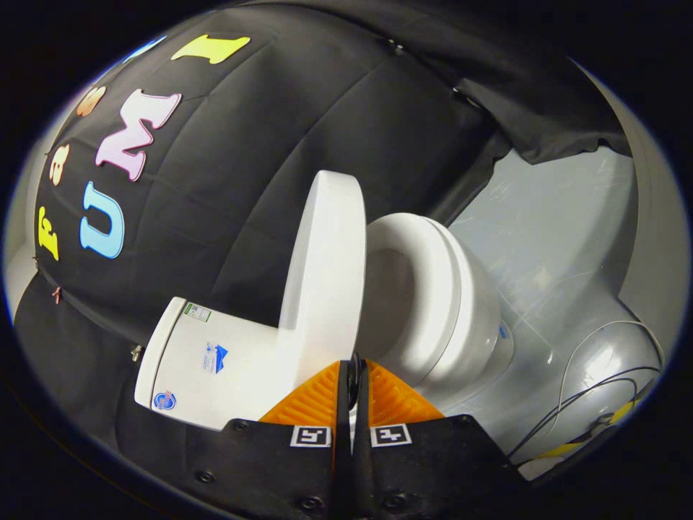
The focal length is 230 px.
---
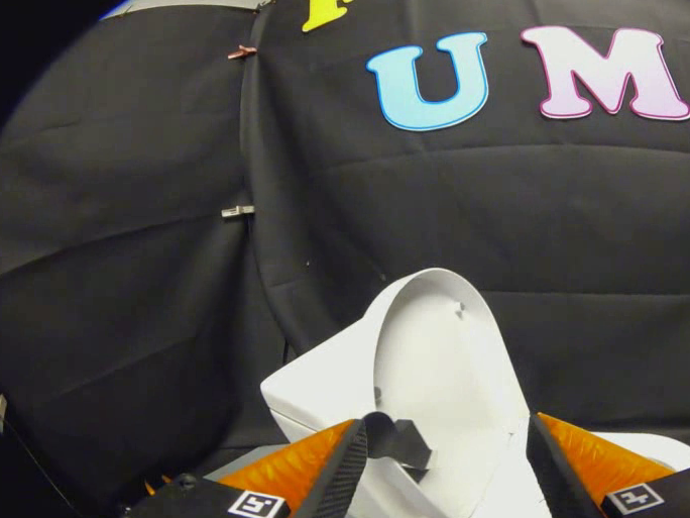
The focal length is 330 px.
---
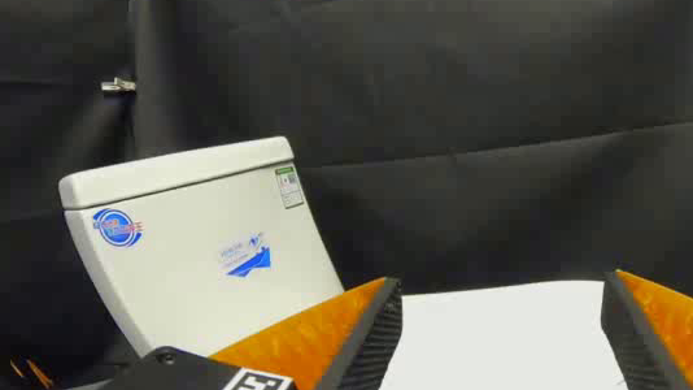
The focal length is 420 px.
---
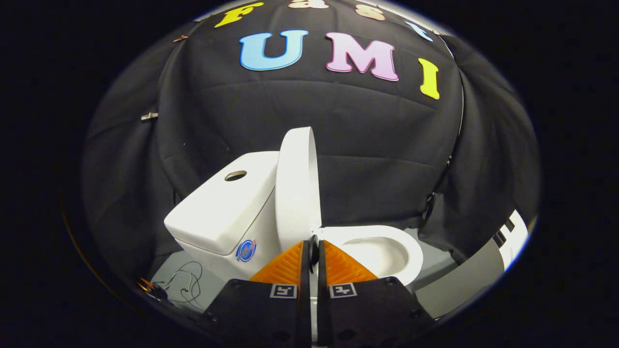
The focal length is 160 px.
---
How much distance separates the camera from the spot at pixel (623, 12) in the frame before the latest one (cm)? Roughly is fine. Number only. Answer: 55
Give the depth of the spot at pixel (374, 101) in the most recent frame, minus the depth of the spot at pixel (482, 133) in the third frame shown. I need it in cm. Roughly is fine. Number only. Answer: -15
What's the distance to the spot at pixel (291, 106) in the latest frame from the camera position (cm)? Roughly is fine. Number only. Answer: 63
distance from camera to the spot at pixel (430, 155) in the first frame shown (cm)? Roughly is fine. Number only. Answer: 77
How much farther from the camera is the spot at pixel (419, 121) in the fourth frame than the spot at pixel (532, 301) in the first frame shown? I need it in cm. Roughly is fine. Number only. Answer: 10
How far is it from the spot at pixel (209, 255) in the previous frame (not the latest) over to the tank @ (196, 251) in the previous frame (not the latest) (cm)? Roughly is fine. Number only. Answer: 2
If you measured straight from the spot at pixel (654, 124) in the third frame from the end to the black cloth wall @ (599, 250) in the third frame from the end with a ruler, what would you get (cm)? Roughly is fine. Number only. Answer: 39
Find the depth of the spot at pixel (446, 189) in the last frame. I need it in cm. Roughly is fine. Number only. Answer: 89
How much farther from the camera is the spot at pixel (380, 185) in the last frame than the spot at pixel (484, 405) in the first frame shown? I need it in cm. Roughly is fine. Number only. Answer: 39
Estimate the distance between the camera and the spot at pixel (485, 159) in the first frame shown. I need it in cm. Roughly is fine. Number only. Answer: 92
